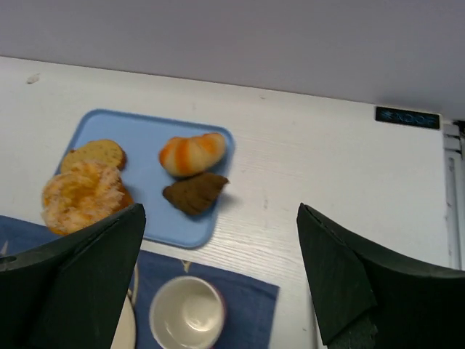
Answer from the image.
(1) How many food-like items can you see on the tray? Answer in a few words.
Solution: Four items
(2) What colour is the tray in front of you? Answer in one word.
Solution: Blue
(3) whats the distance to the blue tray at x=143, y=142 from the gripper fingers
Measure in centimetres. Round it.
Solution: Close to 43 cm.
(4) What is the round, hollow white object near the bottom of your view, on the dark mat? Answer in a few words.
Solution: A cup
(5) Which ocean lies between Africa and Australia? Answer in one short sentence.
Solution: The Indian Ocean lies between Africa and Australia.
